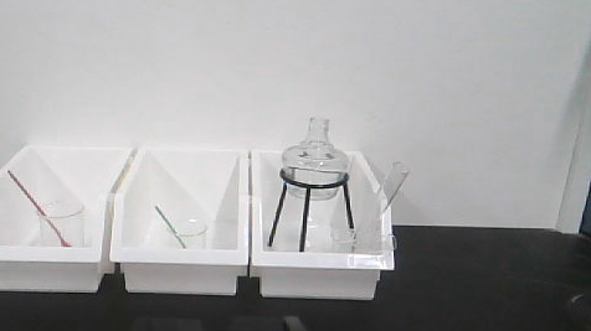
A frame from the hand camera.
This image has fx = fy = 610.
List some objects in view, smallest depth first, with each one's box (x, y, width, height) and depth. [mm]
- white plastic bin: [251, 150, 144, 150]; 678 mm
- glass flask: [282, 118, 67, 82]; 697 mm
- clear beaker: [37, 200, 49, 47]; 746 mm
- white plastic bin: [111, 149, 139, 146]; 869 mm

